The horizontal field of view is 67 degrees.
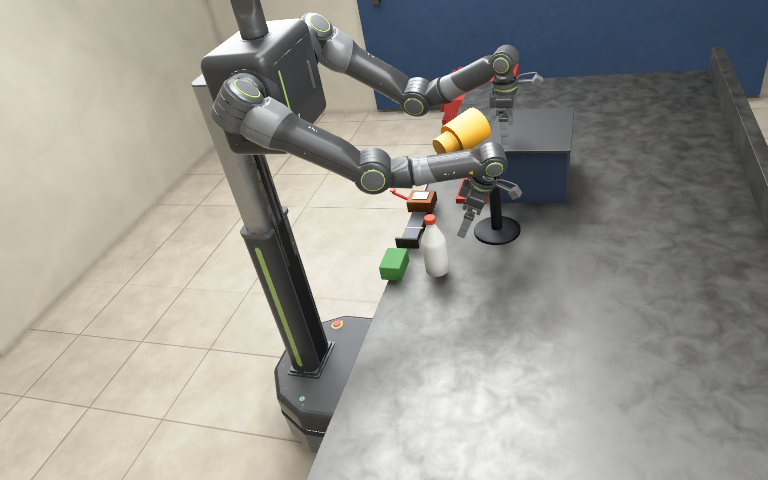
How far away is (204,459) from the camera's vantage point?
7.459 ft

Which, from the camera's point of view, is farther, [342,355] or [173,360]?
[173,360]

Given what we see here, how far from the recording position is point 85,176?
11.350 ft

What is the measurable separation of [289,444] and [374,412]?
3.703ft

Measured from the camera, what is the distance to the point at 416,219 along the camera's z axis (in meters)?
1.808

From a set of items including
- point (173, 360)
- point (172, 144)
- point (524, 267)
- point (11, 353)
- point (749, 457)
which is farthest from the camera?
point (172, 144)

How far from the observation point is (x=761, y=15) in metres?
3.455

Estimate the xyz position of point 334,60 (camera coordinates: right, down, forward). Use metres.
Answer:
(-0.141, -0.511, 1.656)

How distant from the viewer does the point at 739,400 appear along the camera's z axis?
1.146 meters

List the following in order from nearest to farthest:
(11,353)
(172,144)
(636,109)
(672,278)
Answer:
(672,278) → (636,109) → (11,353) → (172,144)

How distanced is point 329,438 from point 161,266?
248.7 centimetres

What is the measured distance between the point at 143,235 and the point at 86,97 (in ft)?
2.922

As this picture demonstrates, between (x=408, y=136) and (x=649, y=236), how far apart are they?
278.4 cm

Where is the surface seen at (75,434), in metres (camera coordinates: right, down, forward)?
(-1.320, 0.832, 2.488)

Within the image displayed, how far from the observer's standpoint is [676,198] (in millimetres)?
1699

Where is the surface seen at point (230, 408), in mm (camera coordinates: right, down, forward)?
(-649, 712, 2458)

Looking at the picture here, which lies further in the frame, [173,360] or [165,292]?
[165,292]

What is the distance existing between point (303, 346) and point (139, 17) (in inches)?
112.60

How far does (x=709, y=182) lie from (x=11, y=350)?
3262mm

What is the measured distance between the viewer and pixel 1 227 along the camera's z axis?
2.971 metres

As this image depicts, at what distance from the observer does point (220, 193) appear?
400.4 centimetres

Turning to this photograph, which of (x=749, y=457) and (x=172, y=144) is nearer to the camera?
(x=749, y=457)

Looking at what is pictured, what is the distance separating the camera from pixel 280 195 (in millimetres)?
3840
